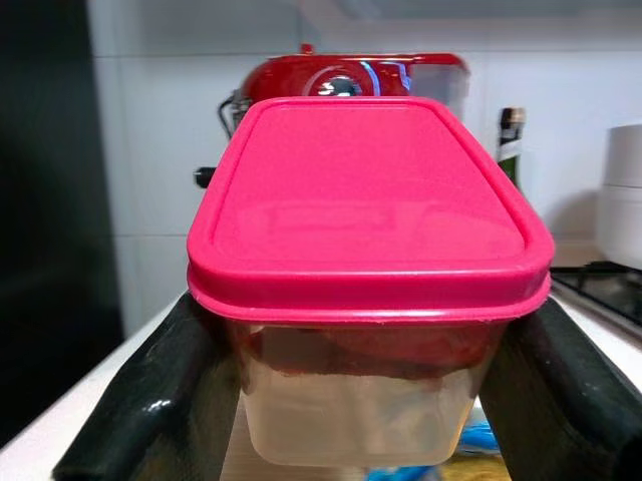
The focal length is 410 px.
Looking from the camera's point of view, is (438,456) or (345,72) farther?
(345,72)

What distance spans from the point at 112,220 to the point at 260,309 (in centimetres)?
68.2

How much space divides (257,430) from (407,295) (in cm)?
5.6

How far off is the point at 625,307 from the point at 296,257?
0.479 m

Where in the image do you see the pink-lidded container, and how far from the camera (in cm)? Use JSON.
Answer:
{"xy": [366, 282], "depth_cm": 6.0}

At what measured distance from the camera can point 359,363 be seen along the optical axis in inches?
2.99

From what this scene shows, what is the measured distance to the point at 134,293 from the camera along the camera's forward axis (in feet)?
2.247

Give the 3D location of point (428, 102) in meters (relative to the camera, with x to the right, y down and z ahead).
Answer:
(0.032, -0.042, 0.126)

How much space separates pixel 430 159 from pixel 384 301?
49 millimetres

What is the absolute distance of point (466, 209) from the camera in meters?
0.077

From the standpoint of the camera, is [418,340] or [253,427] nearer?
[418,340]

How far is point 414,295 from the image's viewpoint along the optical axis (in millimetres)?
62

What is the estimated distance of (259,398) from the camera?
85mm

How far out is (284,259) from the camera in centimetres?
6.3

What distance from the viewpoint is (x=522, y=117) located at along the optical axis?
1.763ft

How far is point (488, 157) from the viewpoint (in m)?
0.095

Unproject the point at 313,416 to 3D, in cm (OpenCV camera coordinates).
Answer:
(-0.2, 3.9, 9.1)
